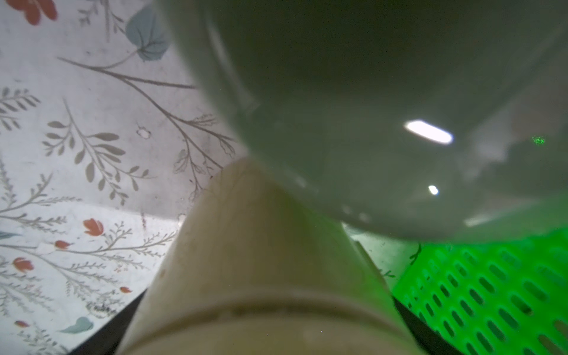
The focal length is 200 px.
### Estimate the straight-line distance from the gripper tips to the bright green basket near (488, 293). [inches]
3.7 in, roughly.

